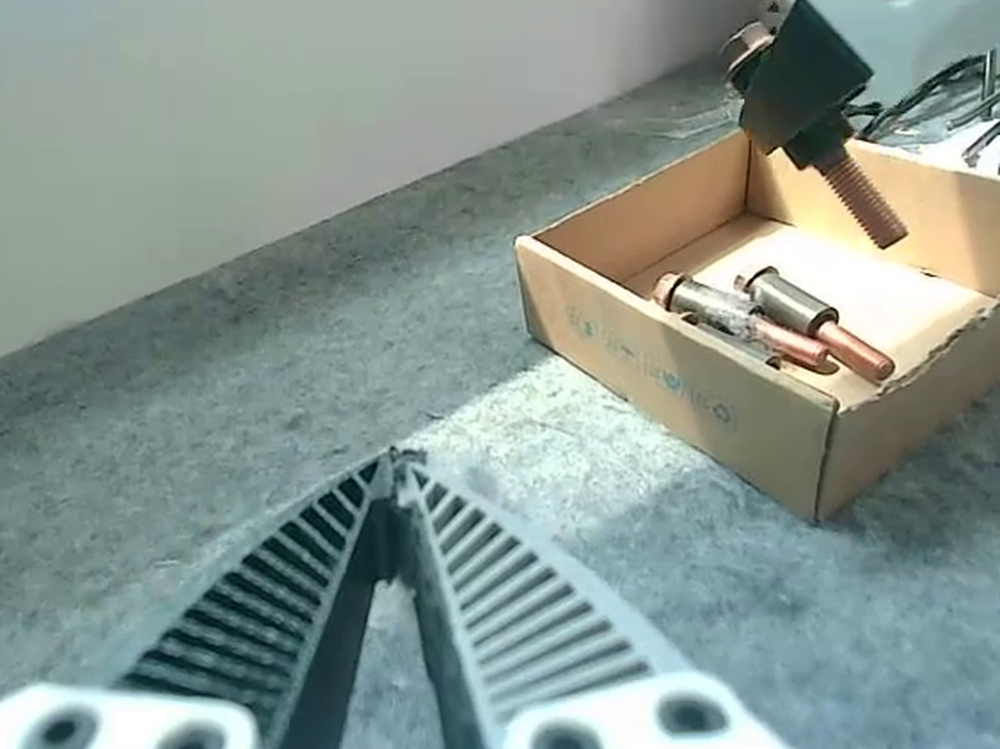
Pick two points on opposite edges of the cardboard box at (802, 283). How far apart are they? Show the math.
Real span ≈ 15.9 cm
Edge pixels: (649, 180), (970, 398)
Span in the image = √((970 - 649)² + (398 - 180)²) = 388 px
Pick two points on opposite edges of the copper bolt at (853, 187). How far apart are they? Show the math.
Real span ≈ 3.0 cm
Edge pixels: (830, 157), (895, 241)
Span in the image = √((895 - 830)² + (241 - 157)²) = 106 px
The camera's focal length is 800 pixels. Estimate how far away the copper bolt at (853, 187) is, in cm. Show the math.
Depth = focal length × real span / span in the image = 800 × 3.0 / 106 = 22.6 cm
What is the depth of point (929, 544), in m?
0.247
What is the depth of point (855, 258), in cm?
36.9
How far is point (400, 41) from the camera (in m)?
0.492
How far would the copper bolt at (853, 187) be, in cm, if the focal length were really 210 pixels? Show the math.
Depth = focal length × real span / span in the image = 210 × 3.0 / 106 = 5.9 cm
